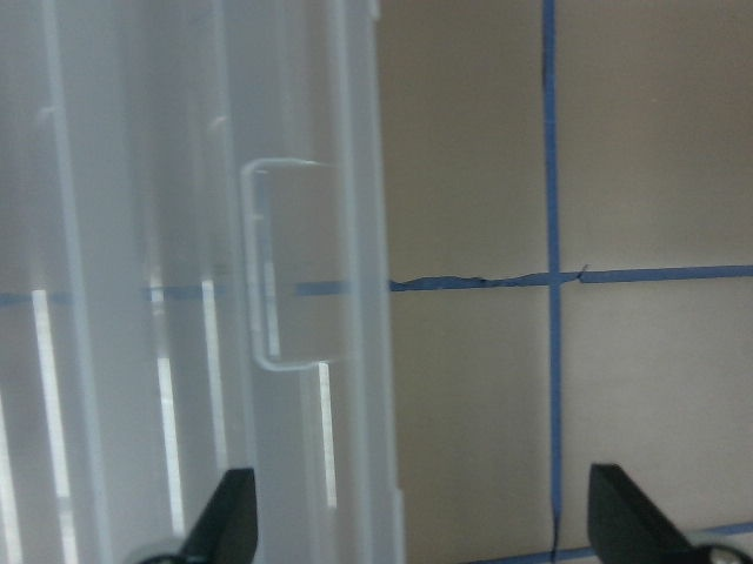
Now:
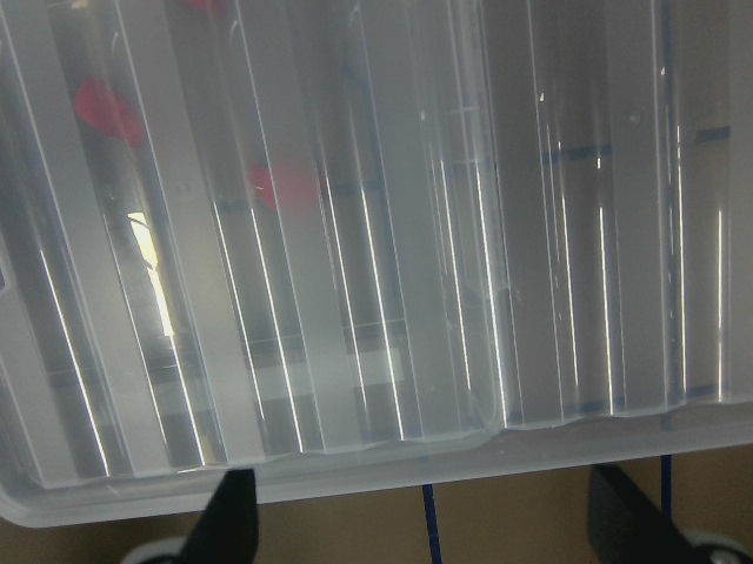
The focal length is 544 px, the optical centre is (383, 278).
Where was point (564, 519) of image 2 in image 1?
out of view
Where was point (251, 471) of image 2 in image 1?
on the gripper
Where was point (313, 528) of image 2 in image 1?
out of view
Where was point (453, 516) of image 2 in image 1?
out of view
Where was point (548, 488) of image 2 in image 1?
out of view
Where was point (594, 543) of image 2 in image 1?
on the gripper
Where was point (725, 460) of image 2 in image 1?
out of view
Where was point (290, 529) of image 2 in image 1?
out of view
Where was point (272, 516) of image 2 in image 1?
out of view
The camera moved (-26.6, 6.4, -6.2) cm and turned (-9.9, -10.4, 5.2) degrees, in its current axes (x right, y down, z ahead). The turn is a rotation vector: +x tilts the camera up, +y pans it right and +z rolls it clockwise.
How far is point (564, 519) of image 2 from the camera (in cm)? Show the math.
Same point in image 1: out of view, so can't triangulate
Depth ≈ 55.6 cm
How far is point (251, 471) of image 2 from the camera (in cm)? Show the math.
Same point in image 1: it moves with the camera, so can't triangulate
Depth ≈ 15.0 cm
